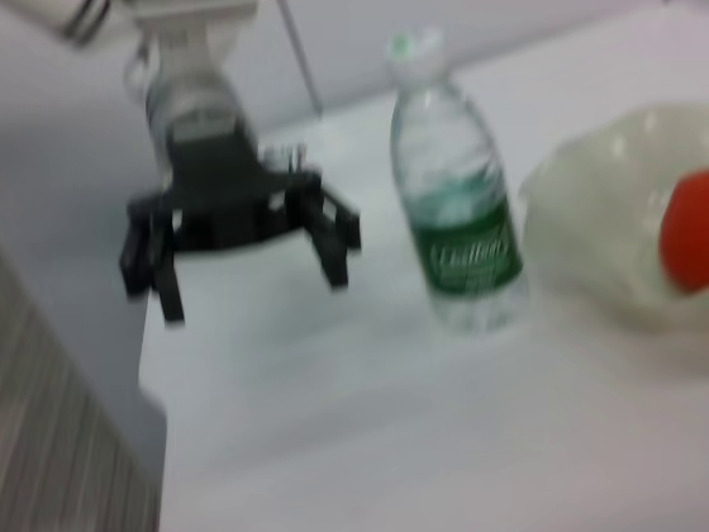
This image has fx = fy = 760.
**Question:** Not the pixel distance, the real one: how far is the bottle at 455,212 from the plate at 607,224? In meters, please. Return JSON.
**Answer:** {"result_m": 0.133}

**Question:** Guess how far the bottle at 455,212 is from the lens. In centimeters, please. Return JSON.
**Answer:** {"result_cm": 41.4}

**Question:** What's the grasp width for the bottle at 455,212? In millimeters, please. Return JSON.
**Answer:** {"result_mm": 58}

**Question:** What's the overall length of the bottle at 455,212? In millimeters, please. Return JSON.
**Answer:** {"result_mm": 175}

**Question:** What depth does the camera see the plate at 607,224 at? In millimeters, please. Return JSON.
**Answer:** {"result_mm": 488}

